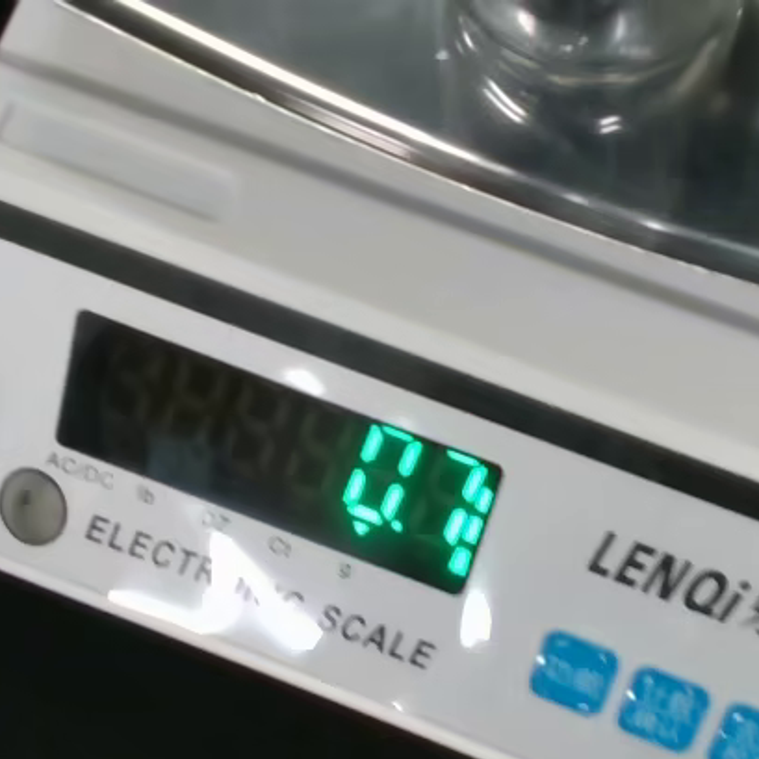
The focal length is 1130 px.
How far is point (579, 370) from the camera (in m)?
0.18
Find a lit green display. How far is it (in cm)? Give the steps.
Position in the image: (416, 505)
Edges: (67, 376), (482, 532)
Apparent size = √((482 - 67)² + (532 - 376)²) = 443 px
Real size ≈ 7.6 cm
Depth = focal length · real size / apparent size = 1130 · 7.6 / 443 = 19.4 cm
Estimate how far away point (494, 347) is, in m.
0.18
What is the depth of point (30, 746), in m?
0.22
